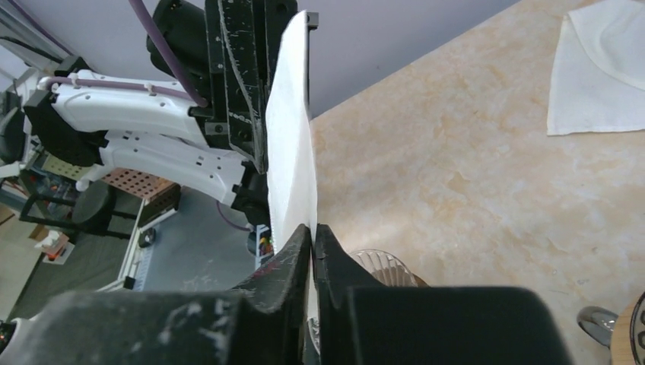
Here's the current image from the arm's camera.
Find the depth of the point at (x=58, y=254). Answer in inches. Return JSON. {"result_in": 114.7}
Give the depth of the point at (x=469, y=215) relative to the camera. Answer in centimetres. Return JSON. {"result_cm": 44.7}
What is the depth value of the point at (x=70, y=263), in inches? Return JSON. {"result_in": 111.1}
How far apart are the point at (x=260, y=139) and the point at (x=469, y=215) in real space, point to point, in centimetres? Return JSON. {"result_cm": 35.9}
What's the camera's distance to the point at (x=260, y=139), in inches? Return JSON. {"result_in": 7.3}
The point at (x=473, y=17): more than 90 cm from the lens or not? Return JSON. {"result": false}
